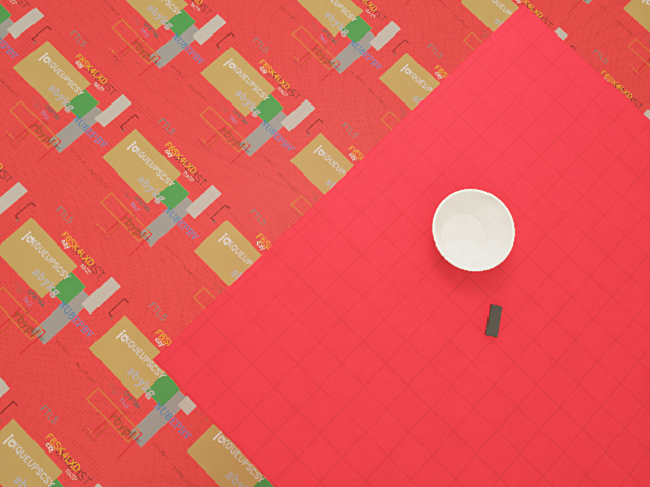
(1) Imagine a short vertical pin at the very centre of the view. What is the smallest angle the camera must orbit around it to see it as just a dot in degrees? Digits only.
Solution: 11
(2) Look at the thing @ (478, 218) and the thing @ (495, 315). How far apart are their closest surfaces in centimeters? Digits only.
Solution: 7
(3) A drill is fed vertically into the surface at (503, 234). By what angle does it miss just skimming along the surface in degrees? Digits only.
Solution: 25
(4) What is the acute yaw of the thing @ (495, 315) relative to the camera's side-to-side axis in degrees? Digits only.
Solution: 77
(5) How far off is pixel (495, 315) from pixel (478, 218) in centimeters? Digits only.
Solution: 17
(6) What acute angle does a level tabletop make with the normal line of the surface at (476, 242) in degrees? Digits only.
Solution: 90
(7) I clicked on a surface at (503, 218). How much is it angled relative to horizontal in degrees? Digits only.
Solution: 70
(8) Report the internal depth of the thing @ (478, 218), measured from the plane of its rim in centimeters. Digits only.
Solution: 5
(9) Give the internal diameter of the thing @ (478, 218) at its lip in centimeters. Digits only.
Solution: 13
